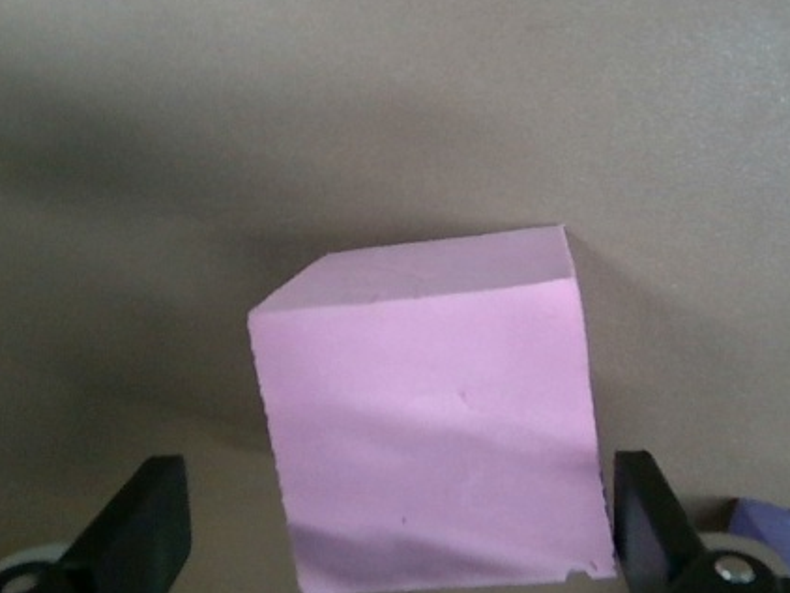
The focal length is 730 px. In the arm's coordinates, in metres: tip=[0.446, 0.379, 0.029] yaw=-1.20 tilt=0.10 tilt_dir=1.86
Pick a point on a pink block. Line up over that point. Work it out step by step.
Pink block: at (427, 431)
Going straight down, the gripper lands at: (402, 462)
Error right in the picture ≈ 0.009 m
Error up in the picture ≈ 0.020 m
Picture right, in the arm's axes = (cos(yaw), sin(yaw)) = (cos(-1.20), sin(-1.20)) = (0.362, -0.932)
Picture up, in the arm's axes = (-sin(yaw), cos(yaw)) = (0.932, 0.362)
Move = error right × picture right + error up × picture up = 0.009 × (0.362, -0.932) + 0.020 × (0.932, 0.362) = (0.022, -0.001) m
Target = tip + move = (0.446, 0.379) + (0.022, -0.001) = (0.468, 0.378) m
Distance to move = √(0.022² + (-0.001)²) = 0.022 m
Lined up before moving (within 0.02 m)? 0.022 ≥ 0.02, so no
